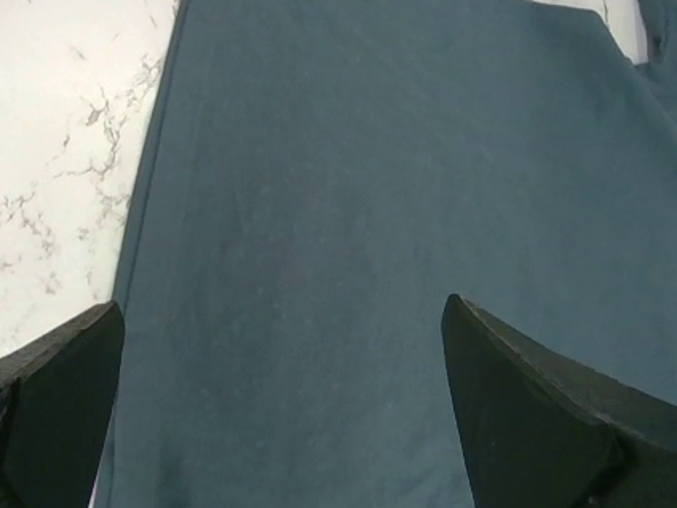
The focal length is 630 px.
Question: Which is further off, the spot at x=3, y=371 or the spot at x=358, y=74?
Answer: spot at x=358, y=74

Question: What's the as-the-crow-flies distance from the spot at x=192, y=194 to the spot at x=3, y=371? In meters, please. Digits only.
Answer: 0.269

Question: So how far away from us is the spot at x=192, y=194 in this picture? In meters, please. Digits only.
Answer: 0.358

